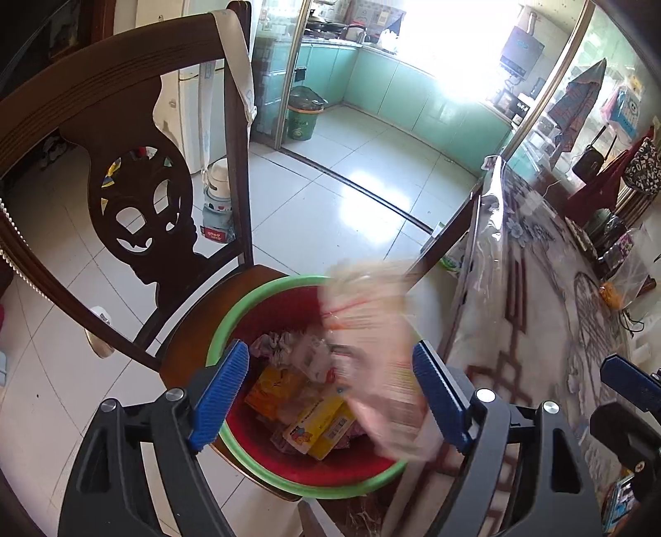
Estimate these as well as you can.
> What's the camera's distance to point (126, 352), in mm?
312
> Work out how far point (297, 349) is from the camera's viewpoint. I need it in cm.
33.9
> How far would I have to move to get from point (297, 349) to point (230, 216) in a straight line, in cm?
30.2
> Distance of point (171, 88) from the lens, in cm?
79.2
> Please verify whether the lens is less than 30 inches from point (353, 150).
No.
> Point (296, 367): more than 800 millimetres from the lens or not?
No.
